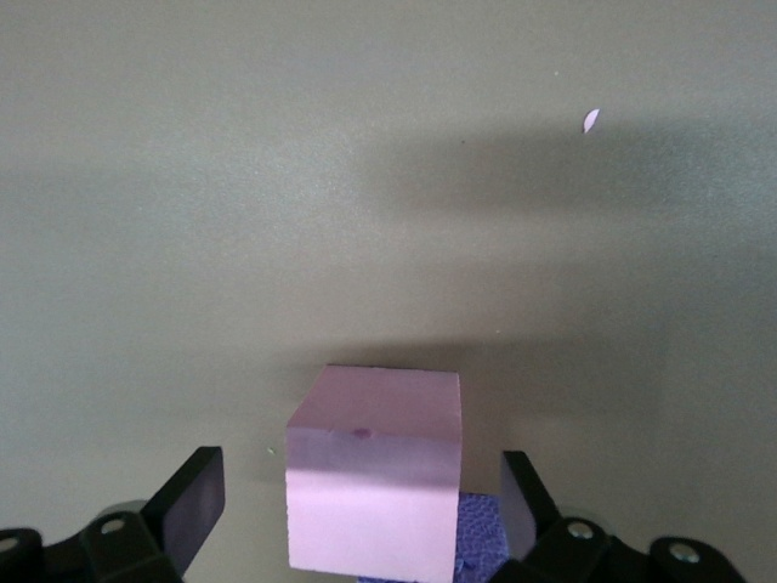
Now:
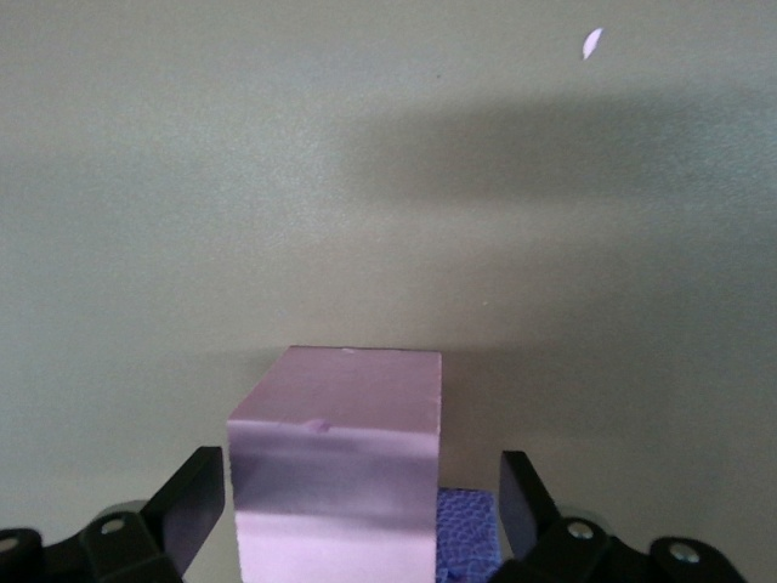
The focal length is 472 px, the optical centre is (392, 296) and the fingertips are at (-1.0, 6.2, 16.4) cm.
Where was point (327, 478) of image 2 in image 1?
[368, 478]
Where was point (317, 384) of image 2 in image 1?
[357, 398]
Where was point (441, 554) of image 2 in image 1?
[457, 547]
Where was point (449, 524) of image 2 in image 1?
[463, 522]
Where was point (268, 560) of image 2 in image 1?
[314, 547]
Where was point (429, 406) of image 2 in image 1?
[452, 419]
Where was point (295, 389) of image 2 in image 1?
[338, 402]
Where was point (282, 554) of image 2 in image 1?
[325, 542]
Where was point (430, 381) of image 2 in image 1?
[451, 398]
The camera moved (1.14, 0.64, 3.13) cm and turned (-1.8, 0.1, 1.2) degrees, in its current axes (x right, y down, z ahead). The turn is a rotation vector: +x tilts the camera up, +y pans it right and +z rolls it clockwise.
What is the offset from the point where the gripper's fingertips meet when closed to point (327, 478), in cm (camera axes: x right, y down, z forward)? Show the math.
Same point in image 1: (368, 478)
Lens distortion: small
With the camera's turn undone = (368, 478) rotated by (1.8, -0.1, -1.2) degrees = (371, 462)
Parallax in x = 371 - 327 = 44 px
Pixels from centre = 371 - 392 = -21 px
Depth = (focal length × move right - pixels from centre × move ahead) / parallax = (472 × 1.14 - (-21) × 3.13) / 44 = (538.08 - (-65.73)) / 44 = 603.81 / 44 = 13.7 cm
Right of the camera = (x - centre x) × depth / focal length = (327 - 392) × 13.7 / 472 = -1.9 cm
Down from the camera = (y - centre y) × depth / focal length = (478 - 296) × 13.7 / 472 = 5.3 cm
From the fingertips = (right, down, depth) - fingertips = (-1.9, 5.3, 13.7) - (-1.0, 6.2, 16.4) = (-0.9, -0.9, -2.7) cm
Between the fingers? maybe
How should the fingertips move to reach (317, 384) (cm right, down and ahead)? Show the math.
Same point in image 1: (357, 398)
Lens distortion: small
With the camera's turn undone = (357, 398) rotated by (1.8, -0.1, -1.2) degrees = (358, 383)
Parallax in x = 358 - 317 = 41 px
Pixels from centre = 358 - 392 = -34 px
Depth = (focal length × move right - pixels from centre × move ahead) / parallax = (472 × 1.14 - (-34) × 3.13) / 41 = (538.08 - (-106.42)) / 41 = 644.5 / 41 = 15.7 cm
Right of the camera = (x - centre x) × depth / focal length = (317 - 392) × 15.7 / 472 = -2.5 cm
Down from the camera = (y - centre y) × depth / focal length = (384 - 296) × 15.7 / 472 = 2.9 cm
From the fingertips = (right, down, depth) - fingertips = (-2.5, 2.9, 15.7) - (-1.0, 6.2, 16.4) = (-1.5, -3.3, -0.7) cm
Between the fingers? no
